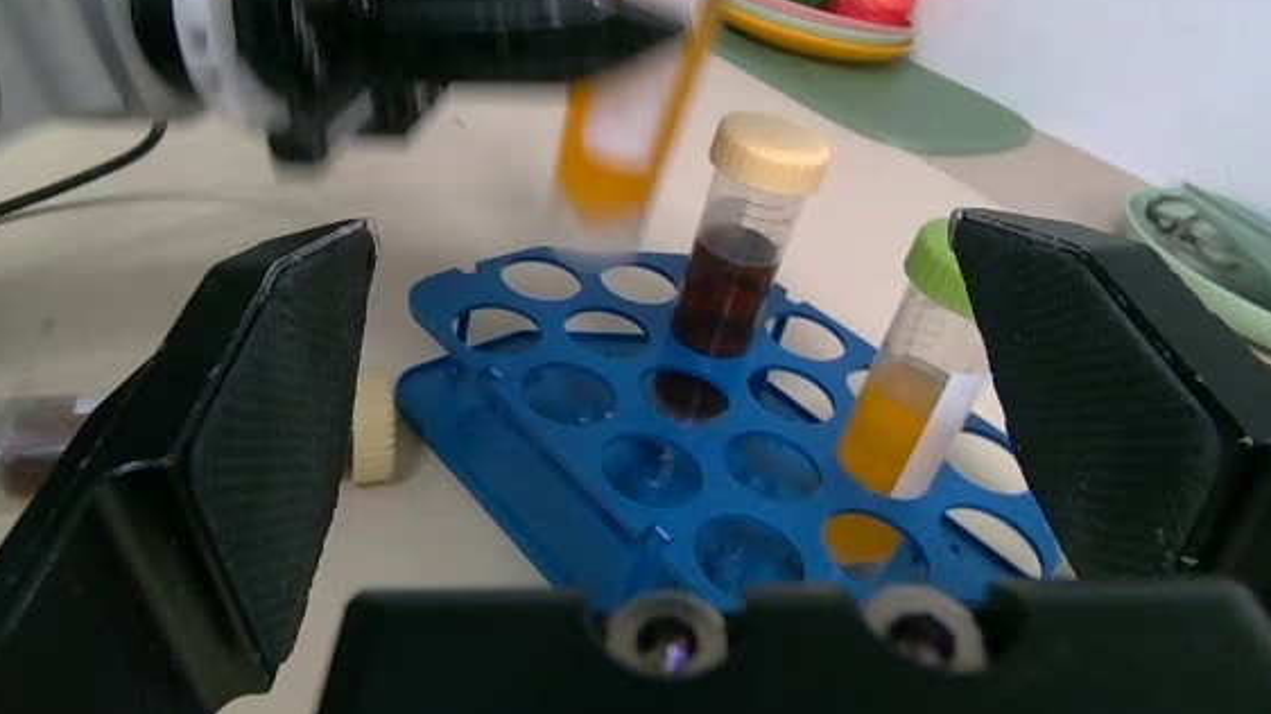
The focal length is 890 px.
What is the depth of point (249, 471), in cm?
6.9
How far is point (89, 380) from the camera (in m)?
0.278
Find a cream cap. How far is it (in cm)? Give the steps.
Position in the image: (774, 157)
Edges: (715, 133), (823, 173)
Size in pixels = √((823 − 715)² + (173 − 133)²) = 115 px
Physical size ≈ 3.2 cm
Depth = focal length × physical size ÷ size in pixels = 890 × 3.2 ÷ 115 = 24.8 cm
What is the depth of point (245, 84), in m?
0.201
